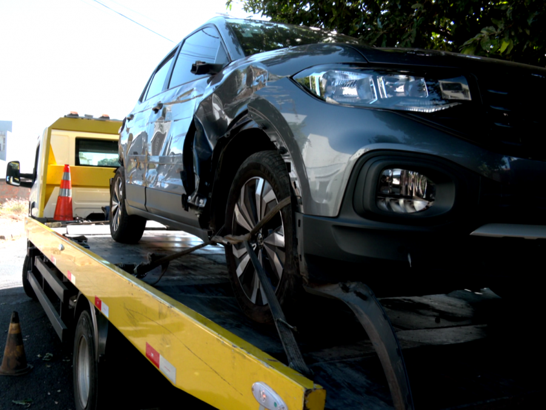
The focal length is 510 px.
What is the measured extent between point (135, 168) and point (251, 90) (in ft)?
7.04

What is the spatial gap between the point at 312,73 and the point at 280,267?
0.79m

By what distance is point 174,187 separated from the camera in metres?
3.20

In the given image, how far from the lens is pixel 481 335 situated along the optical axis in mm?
2316

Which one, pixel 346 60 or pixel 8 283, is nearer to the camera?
pixel 346 60

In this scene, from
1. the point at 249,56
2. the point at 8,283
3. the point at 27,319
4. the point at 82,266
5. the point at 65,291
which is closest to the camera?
the point at 249,56

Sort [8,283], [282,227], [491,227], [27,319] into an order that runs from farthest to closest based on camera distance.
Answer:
[8,283] > [27,319] > [282,227] > [491,227]

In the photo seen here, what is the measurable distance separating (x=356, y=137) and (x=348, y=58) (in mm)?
383

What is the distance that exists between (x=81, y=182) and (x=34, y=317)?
1.86 metres

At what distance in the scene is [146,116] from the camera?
4084 mm

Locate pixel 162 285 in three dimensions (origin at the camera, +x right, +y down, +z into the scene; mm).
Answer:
(-610, 445, 2806)

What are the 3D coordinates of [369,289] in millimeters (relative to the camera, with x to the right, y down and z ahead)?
(314, 274, 1669)

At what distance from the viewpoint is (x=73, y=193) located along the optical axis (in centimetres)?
688

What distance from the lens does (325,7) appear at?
20.9 ft

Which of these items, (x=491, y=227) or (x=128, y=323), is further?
(x=128, y=323)

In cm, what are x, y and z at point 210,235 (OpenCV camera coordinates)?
(-34, 17, 280)

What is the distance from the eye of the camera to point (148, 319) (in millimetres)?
2359

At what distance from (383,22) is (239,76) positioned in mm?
3677

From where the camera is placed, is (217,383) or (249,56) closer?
(217,383)

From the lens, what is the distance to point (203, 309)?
2.41m

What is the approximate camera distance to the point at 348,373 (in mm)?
1760

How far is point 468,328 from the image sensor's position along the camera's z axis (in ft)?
7.98

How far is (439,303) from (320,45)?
1657 mm
